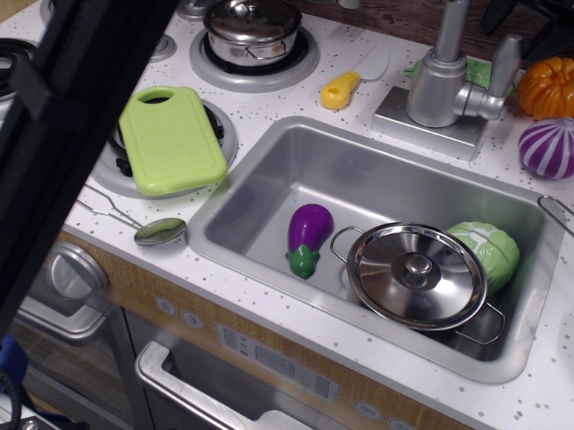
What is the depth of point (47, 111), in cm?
15.3
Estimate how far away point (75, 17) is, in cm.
15.2
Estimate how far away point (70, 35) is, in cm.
15.2
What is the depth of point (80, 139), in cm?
16.2
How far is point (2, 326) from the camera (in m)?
0.182
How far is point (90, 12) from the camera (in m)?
0.148
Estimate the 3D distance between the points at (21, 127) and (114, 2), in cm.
4.3
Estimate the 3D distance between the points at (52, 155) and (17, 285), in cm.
4.4
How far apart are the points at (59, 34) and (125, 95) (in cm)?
2.3
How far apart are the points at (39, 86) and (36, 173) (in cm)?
2.3
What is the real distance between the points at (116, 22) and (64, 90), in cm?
2.1
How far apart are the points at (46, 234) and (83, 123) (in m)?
0.036
